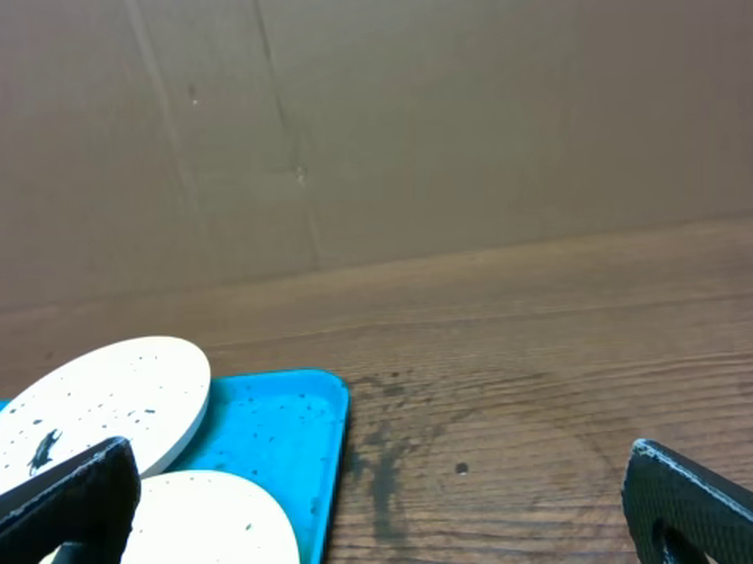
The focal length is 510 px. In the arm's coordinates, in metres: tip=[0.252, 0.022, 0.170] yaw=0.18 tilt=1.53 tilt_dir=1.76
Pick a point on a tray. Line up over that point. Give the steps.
Tray: pixel (291, 423)
Going straight down, the gripper lands: below the picture
Offset right in the picture ~ -0.101 m
Offset up in the picture ~ 0.226 m
Picture right, in the arm's axes = (cos(yaw), sin(yaw)) = (cos(0.18), sin(0.18)) = (0.984, 0.179)
Picture up, in the arm's axes = (-sin(yaw), cos(yaw)) = (-0.179, 0.984)
Move = offset right * picture right + offset up * picture up = -0.101 * (0.984, 0.179) + 0.226 * (-0.179, 0.984) = (-0.140, 0.204) m
Goal = tip + move = (0.252, 0.022) + (-0.140, 0.204) = (0.112, 0.226) m
Distance to move = sqrt((-0.140)**2 + 0.204**2) = 0.247 m
Lined up before the move (within 0.02 m)? 0.247 >= 0.02, so no
